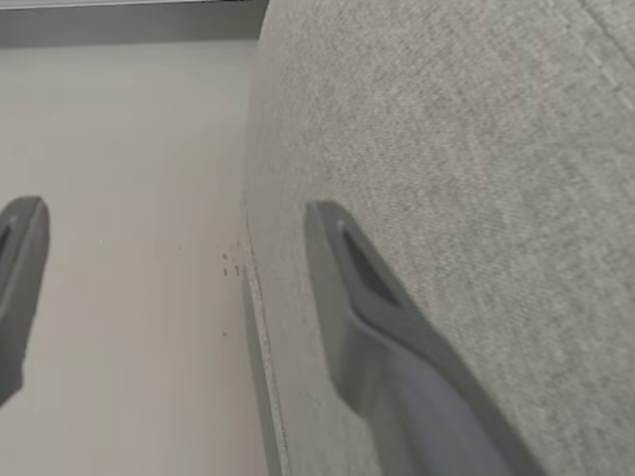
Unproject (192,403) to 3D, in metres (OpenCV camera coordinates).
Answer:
(-0.081, 0.109, 0.427)

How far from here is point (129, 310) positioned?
45.9cm

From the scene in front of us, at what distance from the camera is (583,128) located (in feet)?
0.449

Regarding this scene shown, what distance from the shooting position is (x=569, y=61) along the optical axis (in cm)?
14.5

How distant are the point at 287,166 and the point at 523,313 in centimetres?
12.7

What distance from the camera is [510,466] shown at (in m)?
0.069

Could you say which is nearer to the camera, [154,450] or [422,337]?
[422,337]

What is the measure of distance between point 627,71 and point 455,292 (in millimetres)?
52

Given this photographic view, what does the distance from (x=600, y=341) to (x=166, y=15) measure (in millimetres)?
650

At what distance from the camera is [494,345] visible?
13.6cm

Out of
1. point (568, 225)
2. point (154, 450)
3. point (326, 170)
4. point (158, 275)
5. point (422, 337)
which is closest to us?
point (422, 337)

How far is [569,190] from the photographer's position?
0.438ft

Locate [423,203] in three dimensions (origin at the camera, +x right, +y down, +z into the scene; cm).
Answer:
(2.4, -0.8, 16.0)

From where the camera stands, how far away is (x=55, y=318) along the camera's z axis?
0.445m

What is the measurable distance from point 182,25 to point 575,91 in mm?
601

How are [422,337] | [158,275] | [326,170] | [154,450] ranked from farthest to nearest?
[158,275]
[154,450]
[326,170]
[422,337]

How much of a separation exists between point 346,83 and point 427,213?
0.060 metres

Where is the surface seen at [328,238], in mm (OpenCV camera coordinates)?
(1, 0, 99)

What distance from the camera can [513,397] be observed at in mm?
130

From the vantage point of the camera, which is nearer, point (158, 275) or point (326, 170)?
point (326, 170)

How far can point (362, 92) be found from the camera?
192 mm

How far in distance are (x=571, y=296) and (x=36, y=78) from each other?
23.29 inches
